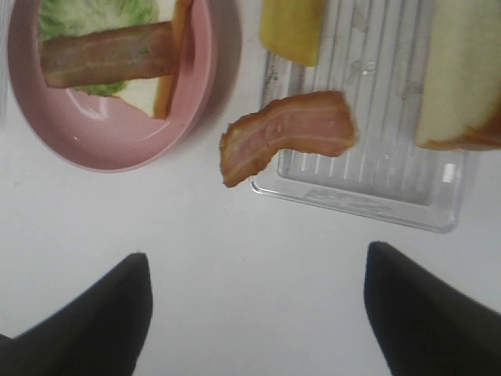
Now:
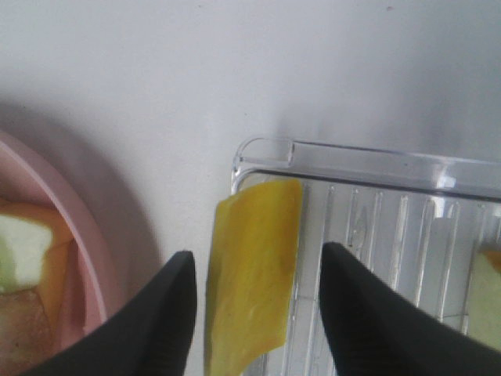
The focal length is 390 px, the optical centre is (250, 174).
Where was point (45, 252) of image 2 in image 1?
[176, 2]
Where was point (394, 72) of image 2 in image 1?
out of view
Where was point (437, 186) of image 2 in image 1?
out of view
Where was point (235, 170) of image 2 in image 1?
out of view
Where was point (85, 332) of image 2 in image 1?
[194, 66]
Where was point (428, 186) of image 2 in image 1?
out of view
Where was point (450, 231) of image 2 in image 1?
out of view
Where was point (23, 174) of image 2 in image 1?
out of view
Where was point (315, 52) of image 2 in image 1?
out of view
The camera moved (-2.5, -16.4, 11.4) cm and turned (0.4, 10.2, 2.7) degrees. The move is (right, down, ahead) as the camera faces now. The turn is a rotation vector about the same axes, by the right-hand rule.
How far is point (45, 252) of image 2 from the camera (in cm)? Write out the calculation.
Match in image 1: (176, 2)
Lens distortion: small
Without the rotation = (176, 2) rotated by (-0.4, -10.2, -2.7) degrees = (93, 2)
Disparity in y = 2 - 252 = -250 px
Pixels from centre = 2 - 174 = -172 px
Depth = (focal length × move down - pixels from centre × move ahead) / disparity = (390 × (-16.4) - (-172) × 11.4) / (-250) = (-6396 - (-1960.8)) / (-250) = -4435.2 / (-250) = 17.7 cm
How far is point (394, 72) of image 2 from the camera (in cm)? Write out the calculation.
Match in image 1: out of view, so can't triangulate
Depth ≈ 17.7 cm
